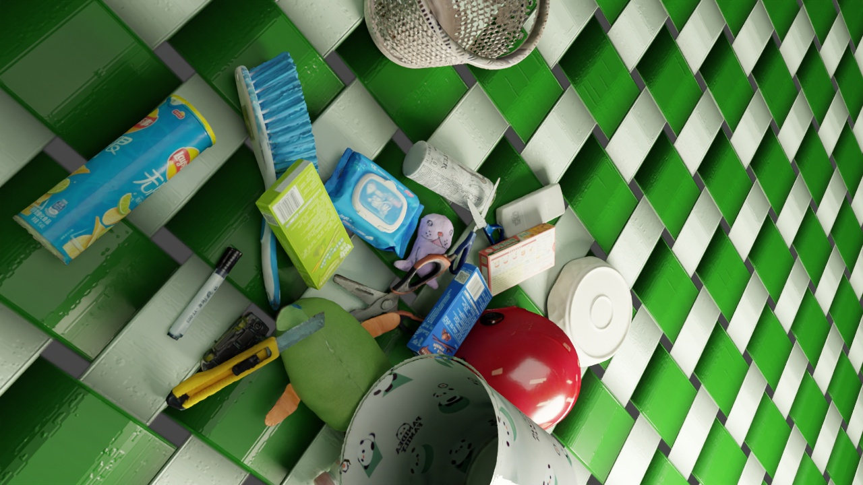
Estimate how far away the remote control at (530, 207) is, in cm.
105.9
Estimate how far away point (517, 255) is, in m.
1.013
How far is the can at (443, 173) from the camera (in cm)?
93.8
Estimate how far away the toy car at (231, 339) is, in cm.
76.7
